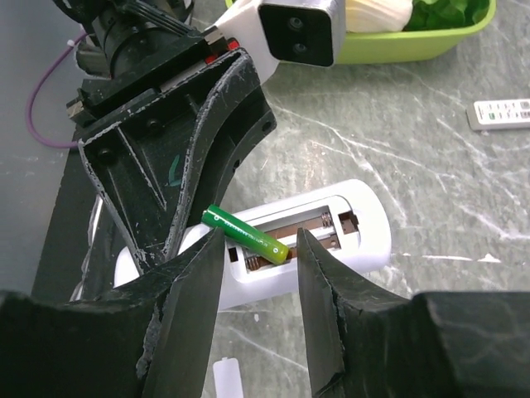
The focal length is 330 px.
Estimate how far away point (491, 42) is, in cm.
50.2
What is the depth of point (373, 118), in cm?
45.2
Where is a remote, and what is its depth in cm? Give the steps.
Pixel: (508, 114)
Edge pixels: (498, 100), (499, 128)
Apparent span = √((499 - 498)² + (128 - 100)²) = 28 px
Physical span ≈ 3.9 cm
Distance from the camera = focal length × physical span / apparent span = 330 × 3.9 / 28 = 46.0 cm
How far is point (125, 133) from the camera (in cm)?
16.6
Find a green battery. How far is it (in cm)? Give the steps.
Pixel: (257, 240)
Edge pixels: (204, 212), (286, 257)
Apparent span = √((286 - 204)² + (257 - 212)²) = 94 px
Physical span ≈ 4.4 cm
Distance from the camera = focal length × physical span / apparent span = 330 × 4.4 / 94 = 15.4 cm
